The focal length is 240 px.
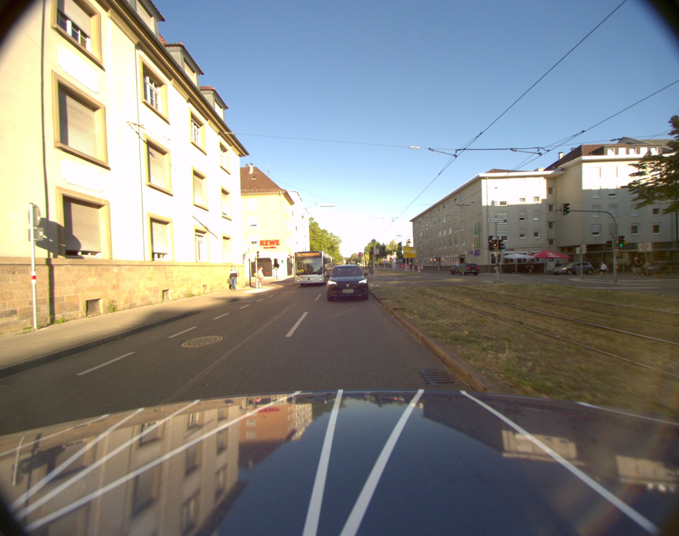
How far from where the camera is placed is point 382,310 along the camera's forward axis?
8391 millimetres

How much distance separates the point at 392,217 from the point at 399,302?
14.5 meters

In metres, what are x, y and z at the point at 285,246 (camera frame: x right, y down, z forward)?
(-8.53, -3.66, 36.66)

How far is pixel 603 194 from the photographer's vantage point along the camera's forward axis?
33206mm

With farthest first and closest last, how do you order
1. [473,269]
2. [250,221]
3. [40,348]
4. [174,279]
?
[250,221] → [473,269] → [174,279] → [40,348]

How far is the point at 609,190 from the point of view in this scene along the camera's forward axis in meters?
33.3

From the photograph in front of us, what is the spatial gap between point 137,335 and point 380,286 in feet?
38.6

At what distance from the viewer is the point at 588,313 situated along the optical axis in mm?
6465

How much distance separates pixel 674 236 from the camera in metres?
33.3

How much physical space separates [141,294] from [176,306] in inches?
53.3

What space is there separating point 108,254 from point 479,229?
139ft

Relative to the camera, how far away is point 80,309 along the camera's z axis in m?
7.45

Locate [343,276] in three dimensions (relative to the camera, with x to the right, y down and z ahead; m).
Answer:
(0.11, 0.31, 11.91)

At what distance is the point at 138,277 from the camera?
9.63 metres

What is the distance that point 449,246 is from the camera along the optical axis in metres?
48.3

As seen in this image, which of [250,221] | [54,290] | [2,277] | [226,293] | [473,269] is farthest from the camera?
[250,221]

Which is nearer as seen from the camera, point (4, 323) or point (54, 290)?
point (4, 323)

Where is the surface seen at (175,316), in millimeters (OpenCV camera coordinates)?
(-5903, 1637, 8511)

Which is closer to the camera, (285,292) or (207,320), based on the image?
(207,320)

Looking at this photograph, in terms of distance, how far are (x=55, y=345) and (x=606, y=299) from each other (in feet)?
53.1

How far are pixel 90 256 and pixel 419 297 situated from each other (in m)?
12.5

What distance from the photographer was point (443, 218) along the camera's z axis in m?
50.6

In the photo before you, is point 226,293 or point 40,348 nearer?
point 40,348
